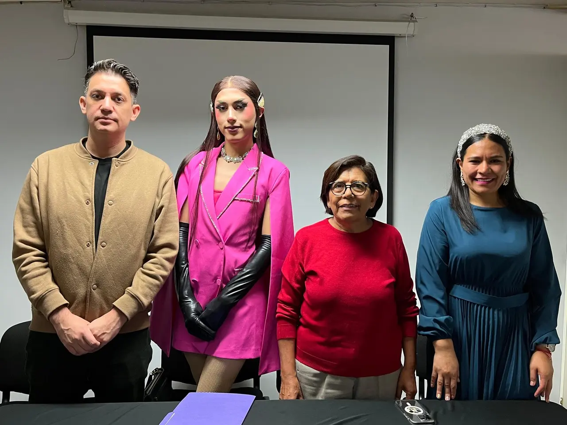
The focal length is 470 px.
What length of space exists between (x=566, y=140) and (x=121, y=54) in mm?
2791

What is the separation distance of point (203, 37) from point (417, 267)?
192 centimetres

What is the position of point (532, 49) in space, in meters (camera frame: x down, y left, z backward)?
(-1.02, -1.55, -2.91)

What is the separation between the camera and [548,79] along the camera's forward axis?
293 cm

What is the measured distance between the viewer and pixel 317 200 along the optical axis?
2.89m

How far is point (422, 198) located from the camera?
2.95m

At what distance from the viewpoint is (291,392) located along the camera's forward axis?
153cm

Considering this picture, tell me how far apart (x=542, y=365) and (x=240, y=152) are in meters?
1.25

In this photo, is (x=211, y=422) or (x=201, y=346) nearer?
(x=211, y=422)

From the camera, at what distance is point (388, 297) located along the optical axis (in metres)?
1.51

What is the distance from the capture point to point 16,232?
1.48m

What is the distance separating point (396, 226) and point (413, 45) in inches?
44.1

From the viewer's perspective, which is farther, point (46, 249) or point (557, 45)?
point (557, 45)

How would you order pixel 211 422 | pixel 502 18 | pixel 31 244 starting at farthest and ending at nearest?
pixel 502 18, pixel 31 244, pixel 211 422

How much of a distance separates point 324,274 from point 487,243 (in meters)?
0.53

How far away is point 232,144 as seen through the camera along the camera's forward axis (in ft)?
5.77

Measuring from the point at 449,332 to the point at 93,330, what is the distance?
3.72 feet

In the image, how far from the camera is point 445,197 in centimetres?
164

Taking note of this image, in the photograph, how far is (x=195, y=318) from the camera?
161 cm

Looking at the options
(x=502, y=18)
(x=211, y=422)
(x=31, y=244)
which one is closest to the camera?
(x=211, y=422)

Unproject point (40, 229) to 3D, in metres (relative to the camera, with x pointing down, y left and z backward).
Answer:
(0.06, 0.78, -1.50)

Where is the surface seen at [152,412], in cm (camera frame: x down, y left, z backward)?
(54, 36, -127)

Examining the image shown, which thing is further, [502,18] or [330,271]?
[502,18]
